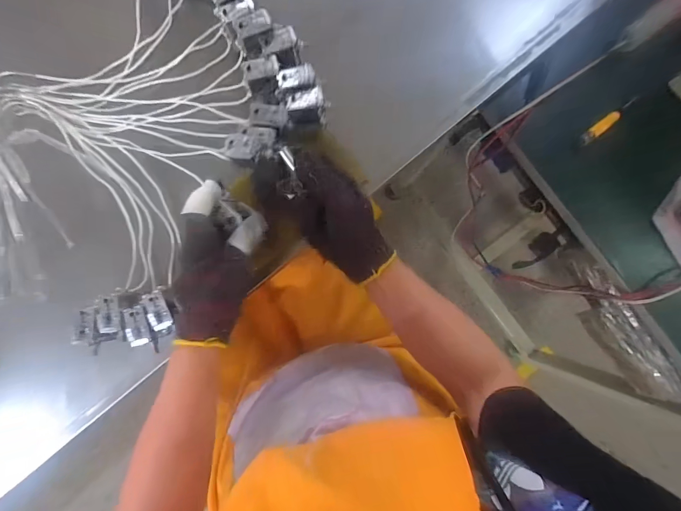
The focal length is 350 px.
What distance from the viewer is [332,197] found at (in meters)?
0.349

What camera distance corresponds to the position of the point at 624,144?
57.5 centimetres

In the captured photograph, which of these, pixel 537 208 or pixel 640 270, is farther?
pixel 537 208

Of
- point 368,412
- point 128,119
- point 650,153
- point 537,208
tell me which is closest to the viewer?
point 368,412

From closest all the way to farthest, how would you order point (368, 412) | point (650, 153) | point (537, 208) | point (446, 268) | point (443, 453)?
1. point (443, 453)
2. point (368, 412)
3. point (650, 153)
4. point (537, 208)
5. point (446, 268)

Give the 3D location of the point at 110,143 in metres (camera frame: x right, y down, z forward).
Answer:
(-0.266, -0.129, 0.407)

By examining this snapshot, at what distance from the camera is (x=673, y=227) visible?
49.7cm

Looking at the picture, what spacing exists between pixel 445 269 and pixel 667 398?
71.1 centimetres

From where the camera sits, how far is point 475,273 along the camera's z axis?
1181mm

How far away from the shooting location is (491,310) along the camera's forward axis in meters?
1.181

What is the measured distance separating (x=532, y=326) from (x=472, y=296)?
11.99 inches

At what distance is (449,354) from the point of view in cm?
35.0

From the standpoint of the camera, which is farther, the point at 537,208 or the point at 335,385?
the point at 537,208

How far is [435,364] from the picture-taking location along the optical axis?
363mm

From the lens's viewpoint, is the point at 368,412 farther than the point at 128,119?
No

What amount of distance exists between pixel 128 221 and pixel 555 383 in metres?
1.155

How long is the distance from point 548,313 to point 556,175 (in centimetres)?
73.9

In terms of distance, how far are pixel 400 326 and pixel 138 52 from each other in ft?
1.499

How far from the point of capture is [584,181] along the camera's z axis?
2.099 feet

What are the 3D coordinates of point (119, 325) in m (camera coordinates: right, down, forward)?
(-0.227, 0.072, 0.363)

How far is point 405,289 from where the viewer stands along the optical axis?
0.362 m

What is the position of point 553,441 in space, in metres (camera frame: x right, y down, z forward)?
(0.171, 0.150, 0.284)

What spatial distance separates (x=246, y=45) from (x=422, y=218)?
0.931 m
